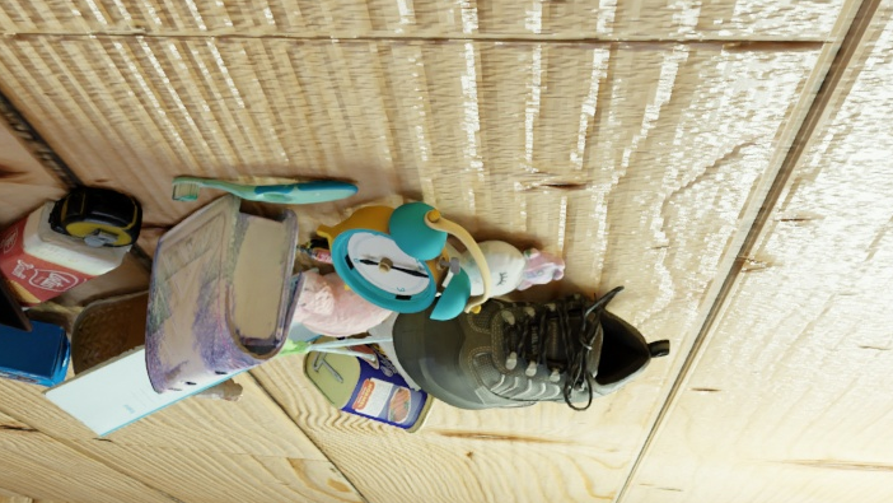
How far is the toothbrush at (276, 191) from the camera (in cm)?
81.2
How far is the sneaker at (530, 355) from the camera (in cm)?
95.4
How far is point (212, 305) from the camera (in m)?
0.856
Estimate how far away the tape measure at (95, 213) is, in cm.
88.2
